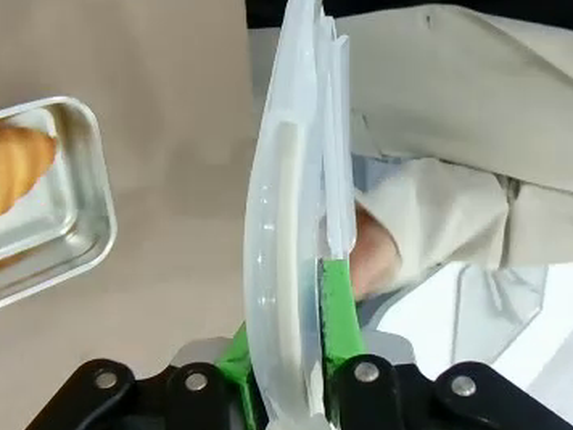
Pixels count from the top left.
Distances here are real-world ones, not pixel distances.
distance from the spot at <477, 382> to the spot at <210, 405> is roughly 2 inches
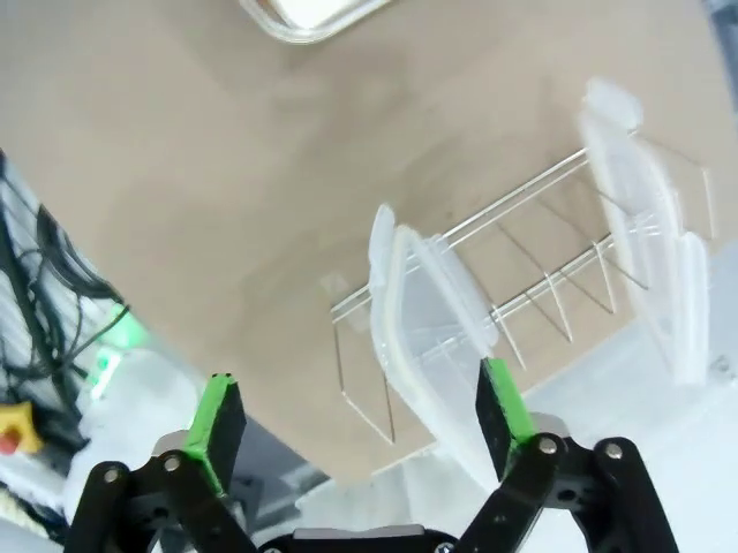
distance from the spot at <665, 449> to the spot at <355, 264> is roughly 51 inches
